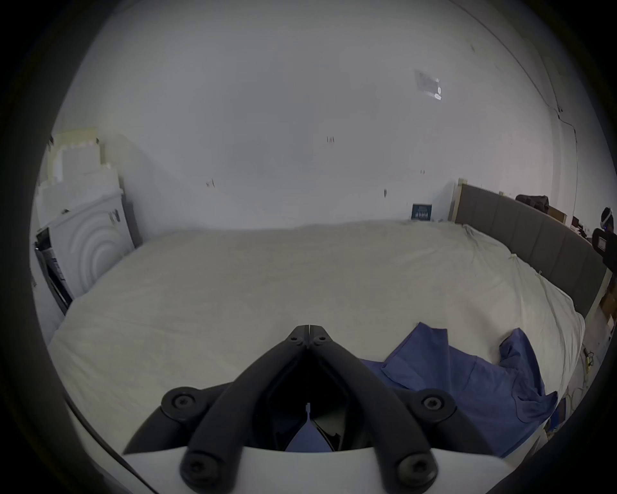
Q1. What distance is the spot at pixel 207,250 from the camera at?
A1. 0.688 metres

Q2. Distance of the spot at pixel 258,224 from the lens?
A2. 0.986 metres

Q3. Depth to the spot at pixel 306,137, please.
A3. 0.817 metres

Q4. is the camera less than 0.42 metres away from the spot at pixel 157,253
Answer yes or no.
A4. no

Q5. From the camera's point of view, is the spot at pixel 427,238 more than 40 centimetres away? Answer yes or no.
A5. yes

